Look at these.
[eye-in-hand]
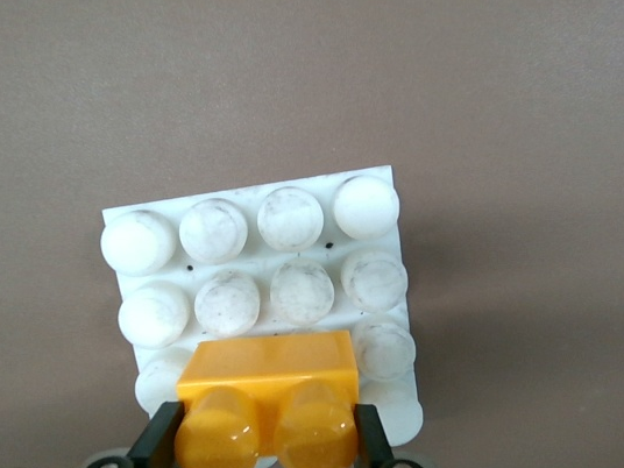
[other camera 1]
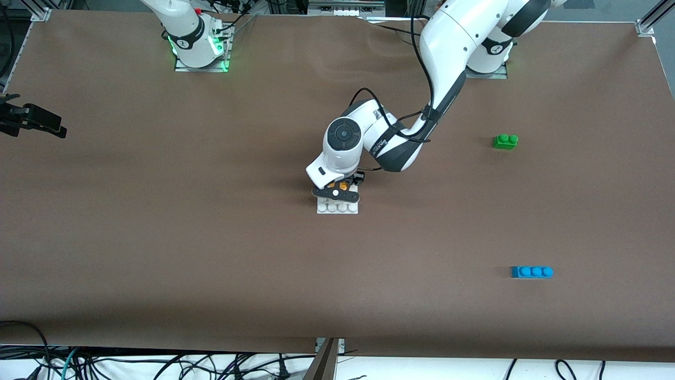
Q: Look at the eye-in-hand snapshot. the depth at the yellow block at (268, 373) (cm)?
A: about 15.3 centimetres
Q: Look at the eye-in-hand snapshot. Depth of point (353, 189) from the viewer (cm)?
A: about 18.5 centimetres
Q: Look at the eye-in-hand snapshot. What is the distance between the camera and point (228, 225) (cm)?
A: about 18.0 centimetres
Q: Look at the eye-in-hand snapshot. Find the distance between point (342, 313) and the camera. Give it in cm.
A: about 20.3 centimetres
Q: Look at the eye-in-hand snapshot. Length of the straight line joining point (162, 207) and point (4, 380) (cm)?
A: about 11.5 centimetres
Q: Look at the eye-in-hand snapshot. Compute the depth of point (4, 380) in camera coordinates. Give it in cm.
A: about 20.5 centimetres
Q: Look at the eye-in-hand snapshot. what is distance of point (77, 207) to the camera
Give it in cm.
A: about 19.8 centimetres
